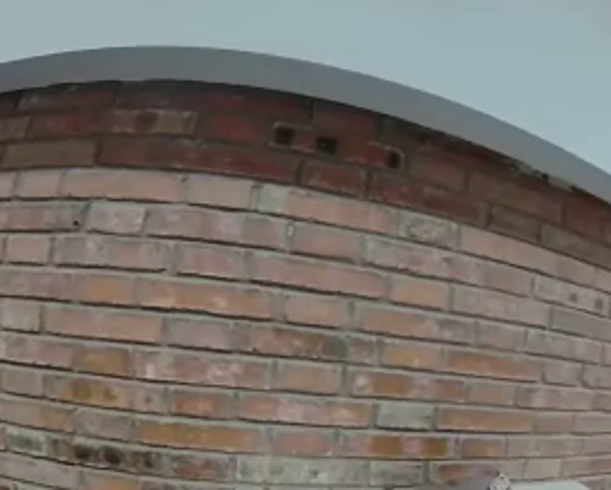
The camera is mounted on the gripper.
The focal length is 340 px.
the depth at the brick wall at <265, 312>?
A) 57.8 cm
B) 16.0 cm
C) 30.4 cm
A

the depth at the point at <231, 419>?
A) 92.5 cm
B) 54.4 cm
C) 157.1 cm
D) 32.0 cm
B

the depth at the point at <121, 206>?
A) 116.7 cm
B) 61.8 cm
B

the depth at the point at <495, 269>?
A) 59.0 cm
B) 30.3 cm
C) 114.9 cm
A

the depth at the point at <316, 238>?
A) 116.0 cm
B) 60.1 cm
B

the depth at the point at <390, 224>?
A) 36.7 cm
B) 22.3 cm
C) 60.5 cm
C

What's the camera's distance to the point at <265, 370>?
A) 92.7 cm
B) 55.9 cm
B

